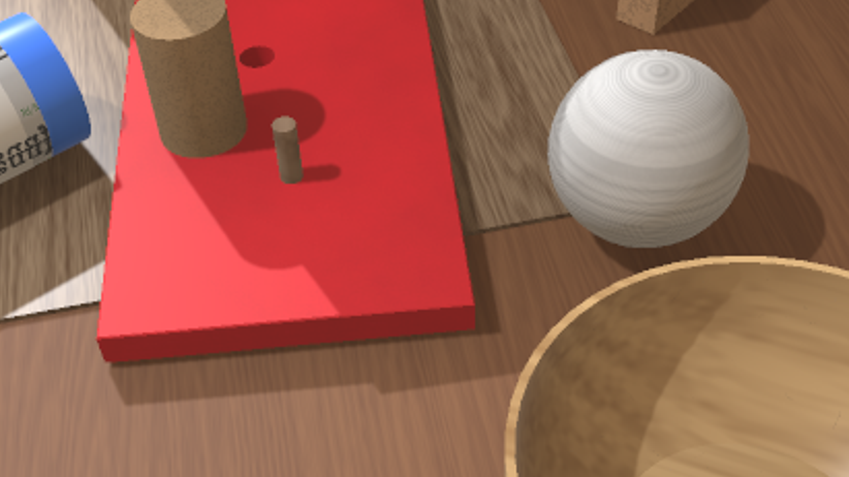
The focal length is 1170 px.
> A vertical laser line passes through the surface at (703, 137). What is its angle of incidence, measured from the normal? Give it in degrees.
48 degrees
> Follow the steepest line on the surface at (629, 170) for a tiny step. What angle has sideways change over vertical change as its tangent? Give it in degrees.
27 degrees
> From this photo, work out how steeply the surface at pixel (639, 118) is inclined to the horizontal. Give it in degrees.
35 degrees
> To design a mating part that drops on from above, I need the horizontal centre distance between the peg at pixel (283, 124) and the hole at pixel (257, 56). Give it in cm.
7 cm
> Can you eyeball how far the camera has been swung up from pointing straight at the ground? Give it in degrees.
45 degrees
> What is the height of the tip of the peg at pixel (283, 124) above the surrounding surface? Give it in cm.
2 cm
